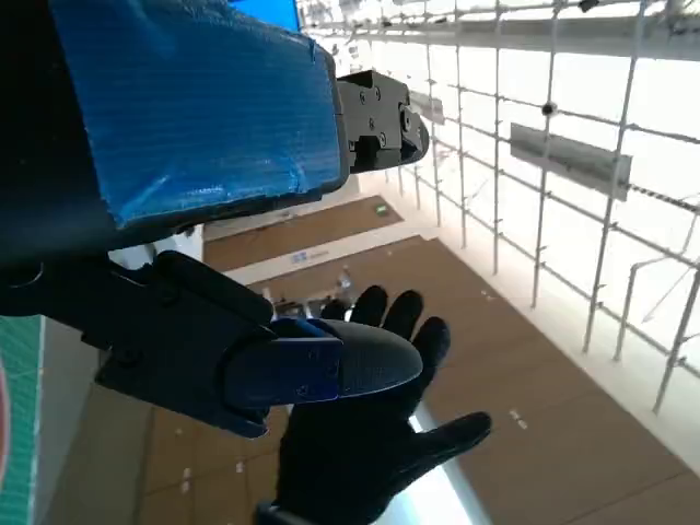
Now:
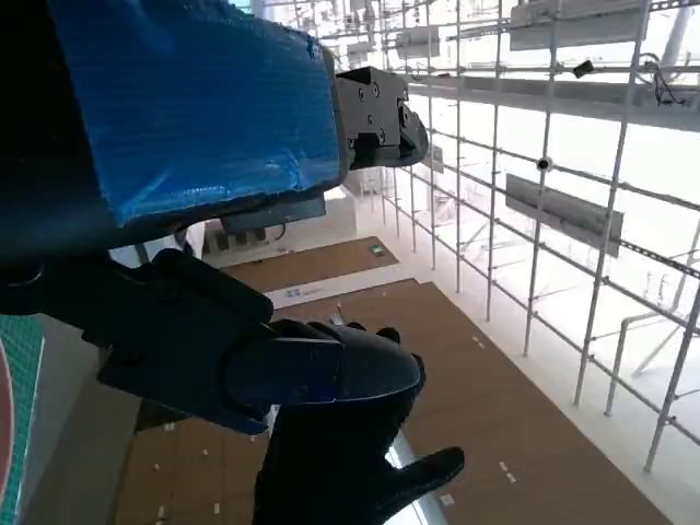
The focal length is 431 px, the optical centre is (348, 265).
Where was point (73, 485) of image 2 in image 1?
[101, 453]
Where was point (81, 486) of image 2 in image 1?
[108, 454]
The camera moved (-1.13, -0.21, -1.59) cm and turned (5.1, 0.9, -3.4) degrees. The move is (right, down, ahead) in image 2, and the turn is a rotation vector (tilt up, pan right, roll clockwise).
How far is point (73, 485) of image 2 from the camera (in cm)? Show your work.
Match in image 1: (101, 453)
Lens distortion: small
With the camera's turn undone = (101, 453) rotated by (-5.1, -0.9, 3.4) degrees = (68, 486)
Parallax in x = 68 - 73 = -5 px, too small to triangulate
Estimated depth: about 186.6 cm
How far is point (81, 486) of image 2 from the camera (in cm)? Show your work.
Match in image 1: (108, 454)
Lens distortion: small
With the camera's turn undone = (108, 454) rotated by (-5.1, -0.9, 3.4) degrees = (76, 488)
Parallax in x = 76 - 81 = -5 px, too small to triangulate
Estimated depth: about 191.6 cm
